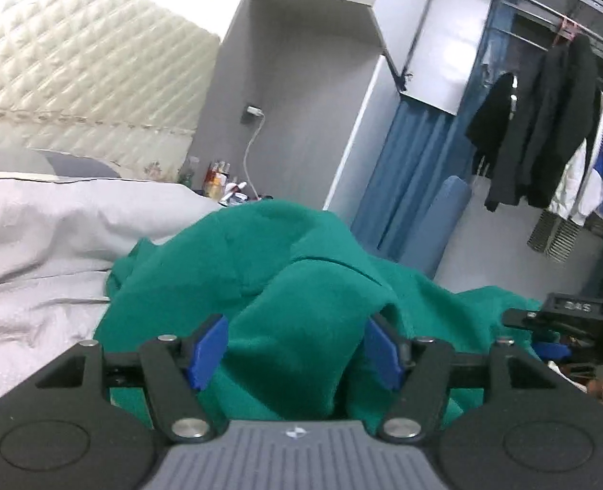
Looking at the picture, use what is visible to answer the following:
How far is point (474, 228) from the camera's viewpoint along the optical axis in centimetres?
204.0

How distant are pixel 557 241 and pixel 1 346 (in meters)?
1.94

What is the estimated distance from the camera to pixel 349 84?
131.6 cm

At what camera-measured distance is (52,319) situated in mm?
310

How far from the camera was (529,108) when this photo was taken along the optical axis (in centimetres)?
109.9

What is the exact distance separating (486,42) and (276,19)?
1.28 meters

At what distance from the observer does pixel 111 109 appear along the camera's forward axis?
0.77 metres

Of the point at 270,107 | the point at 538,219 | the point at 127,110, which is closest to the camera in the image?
the point at 127,110

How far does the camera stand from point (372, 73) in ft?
4.19

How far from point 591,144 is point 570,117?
0.53 meters

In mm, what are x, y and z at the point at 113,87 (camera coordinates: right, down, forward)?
(-465, -390, 738)

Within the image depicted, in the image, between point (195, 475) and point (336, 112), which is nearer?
point (195, 475)

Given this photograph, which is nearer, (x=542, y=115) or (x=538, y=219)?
(x=542, y=115)

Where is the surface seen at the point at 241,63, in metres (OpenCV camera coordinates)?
(-0.225, -0.683, 1.214)

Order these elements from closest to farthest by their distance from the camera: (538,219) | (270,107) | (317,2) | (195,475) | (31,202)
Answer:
(195,475) < (31,202) < (317,2) < (270,107) < (538,219)

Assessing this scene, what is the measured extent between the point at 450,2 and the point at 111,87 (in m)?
2.02

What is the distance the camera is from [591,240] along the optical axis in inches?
68.45

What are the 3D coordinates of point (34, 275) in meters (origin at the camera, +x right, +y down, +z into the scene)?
(-0.333, 0.040, 0.356)

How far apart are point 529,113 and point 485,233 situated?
3.439 feet

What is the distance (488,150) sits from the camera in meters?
1.57

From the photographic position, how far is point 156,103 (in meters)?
0.90

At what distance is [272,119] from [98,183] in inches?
41.04

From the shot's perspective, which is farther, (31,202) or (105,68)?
(105,68)
